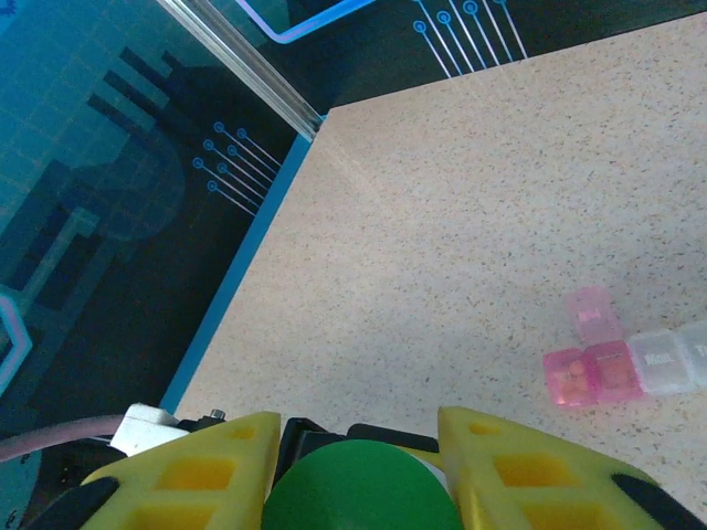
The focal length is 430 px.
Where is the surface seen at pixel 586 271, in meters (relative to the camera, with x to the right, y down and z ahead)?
(0.192, 0.001, 0.357)

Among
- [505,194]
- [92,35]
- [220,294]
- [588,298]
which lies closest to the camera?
[588,298]

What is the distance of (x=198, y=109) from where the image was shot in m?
0.70

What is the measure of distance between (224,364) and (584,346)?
47.3cm

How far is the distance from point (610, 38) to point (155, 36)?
0.61m

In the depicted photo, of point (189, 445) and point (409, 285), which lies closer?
point (189, 445)

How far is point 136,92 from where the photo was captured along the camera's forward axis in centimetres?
63.5

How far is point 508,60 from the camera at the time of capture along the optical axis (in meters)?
0.54

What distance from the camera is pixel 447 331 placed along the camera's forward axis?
41.4 centimetres

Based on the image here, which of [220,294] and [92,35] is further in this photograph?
[220,294]

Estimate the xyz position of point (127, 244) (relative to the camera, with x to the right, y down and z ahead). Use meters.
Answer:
(-0.342, -0.037, 0.645)

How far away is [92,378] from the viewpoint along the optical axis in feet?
2.06

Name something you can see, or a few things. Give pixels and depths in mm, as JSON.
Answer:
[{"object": "green cap", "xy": [359, 491], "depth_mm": 76}, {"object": "small pink-tinted container", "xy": [589, 374], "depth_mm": 299}]

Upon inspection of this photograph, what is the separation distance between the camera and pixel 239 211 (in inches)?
30.36

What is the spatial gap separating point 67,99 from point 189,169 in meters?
0.18

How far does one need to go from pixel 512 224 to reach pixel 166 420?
36.5 cm

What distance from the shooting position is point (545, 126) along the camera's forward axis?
1.496 ft

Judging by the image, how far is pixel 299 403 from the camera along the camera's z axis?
492mm
